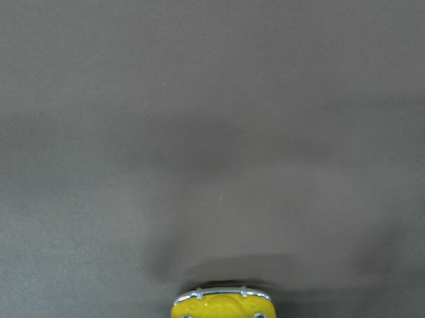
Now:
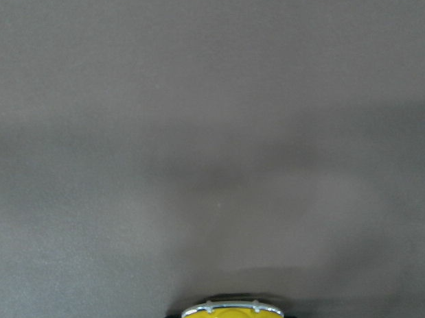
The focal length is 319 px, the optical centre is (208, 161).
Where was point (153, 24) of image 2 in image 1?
[161, 25]
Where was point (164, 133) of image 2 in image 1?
[170, 129]
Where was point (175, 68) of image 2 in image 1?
[181, 67]
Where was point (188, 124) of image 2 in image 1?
[193, 120]
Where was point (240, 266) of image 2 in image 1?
[240, 256]
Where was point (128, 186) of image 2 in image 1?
[134, 179]
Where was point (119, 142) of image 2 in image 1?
[127, 137]
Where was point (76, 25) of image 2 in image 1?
[87, 25]
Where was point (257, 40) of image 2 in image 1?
[260, 41]
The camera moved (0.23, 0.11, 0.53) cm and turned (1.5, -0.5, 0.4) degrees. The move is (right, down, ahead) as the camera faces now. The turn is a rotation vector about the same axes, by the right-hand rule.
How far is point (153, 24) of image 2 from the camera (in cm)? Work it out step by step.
Same point in image 1: (161, 25)
Lens distortion: small
Corrected for the turn = (161, 25) rotated by (-1.5, 0.5, -0.4) degrees = (163, 35)
Parallax in y = 35 - 24 = 11 px
Pixels from centre = 35 - 161 = -126 px
Depth = (focal length × move down - pixels from centre × move ahead) / parallax = (319 × 0.11 - (-126) × 0.53) / 11 = (35.09 - (-66.78)) / 11 = 101.87 / 11 = 9.3 cm
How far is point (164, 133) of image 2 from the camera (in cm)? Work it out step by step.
Same point in image 1: (170, 129)
Lens distortion: small
Corrected for the turn = (170, 129) rotated by (-1.5, 0.5, -0.4) degrees = (173, 138)
Parallax in x = 173 - 164 = 9 px, too small to triangulate
Estimated depth ≈ 10.7 cm
